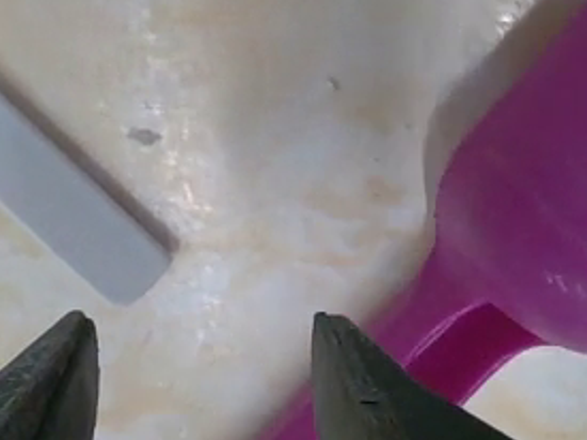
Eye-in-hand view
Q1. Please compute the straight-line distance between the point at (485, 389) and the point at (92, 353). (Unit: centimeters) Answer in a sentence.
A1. In the real scene, the point at (485, 389) and the point at (92, 353) are separated by 11.4 cm, point to point.

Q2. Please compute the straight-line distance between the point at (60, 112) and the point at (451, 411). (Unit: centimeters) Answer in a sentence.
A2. In the real scene, the point at (60, 112) and the point at (451, 411) are separated by 13.2 cm, point to point.

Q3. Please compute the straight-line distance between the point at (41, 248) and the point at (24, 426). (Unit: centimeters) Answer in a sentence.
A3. In the real scene, the point at (41, 248) and the point at (24, 426) are separated by 12.7 cm, point to point.

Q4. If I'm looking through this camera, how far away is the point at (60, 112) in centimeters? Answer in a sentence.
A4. The camera sees the point at (60, 112) at a depth of 19.8 cm.

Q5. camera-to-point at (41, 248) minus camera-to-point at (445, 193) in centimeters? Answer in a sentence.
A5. Along the optical axis, the point at (41, 248) is offset behind the point at (445, 193) by 3.4 cm.

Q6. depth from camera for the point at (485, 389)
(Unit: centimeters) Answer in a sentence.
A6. The z-distance from the camera to the point at (485, 389) is 21.6 cm.

